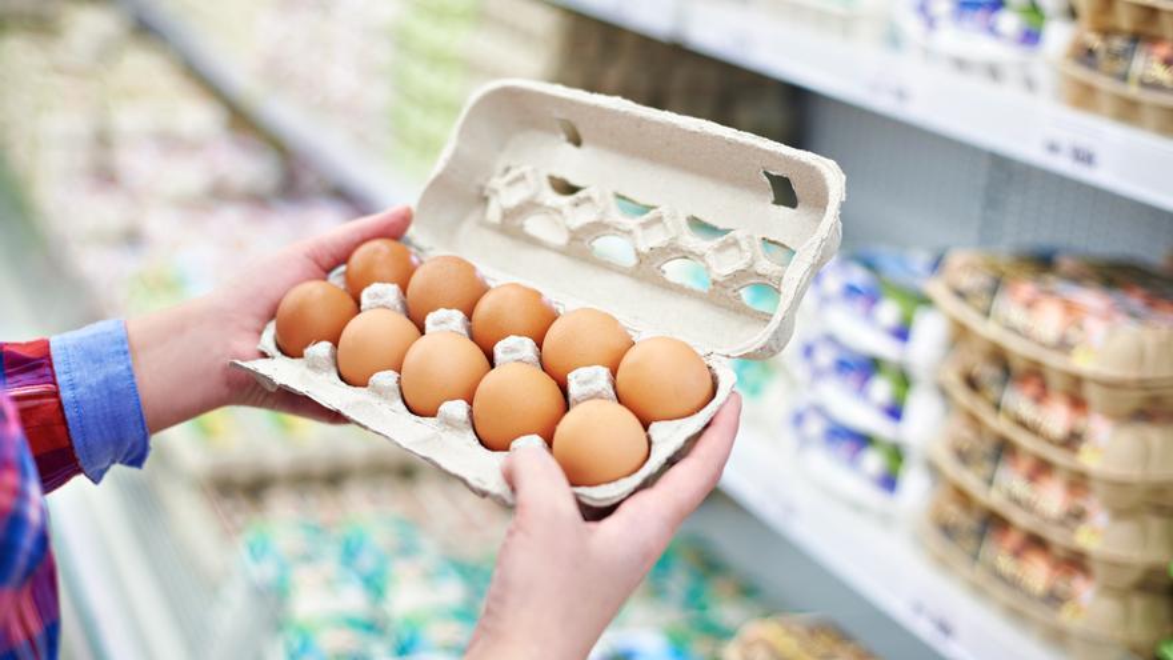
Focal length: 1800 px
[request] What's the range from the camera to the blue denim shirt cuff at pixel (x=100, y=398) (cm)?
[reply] approximately 95.0 cm
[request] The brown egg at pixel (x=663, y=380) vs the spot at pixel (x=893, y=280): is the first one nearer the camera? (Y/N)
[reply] Y
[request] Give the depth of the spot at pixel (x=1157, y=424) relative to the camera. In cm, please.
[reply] approximately 96.1 cm
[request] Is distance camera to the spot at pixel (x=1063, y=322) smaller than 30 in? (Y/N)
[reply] N
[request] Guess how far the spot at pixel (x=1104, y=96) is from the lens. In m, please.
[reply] approximately 0.957 m
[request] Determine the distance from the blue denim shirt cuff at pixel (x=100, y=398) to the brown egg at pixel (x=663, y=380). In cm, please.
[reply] approximately 31.5 cm
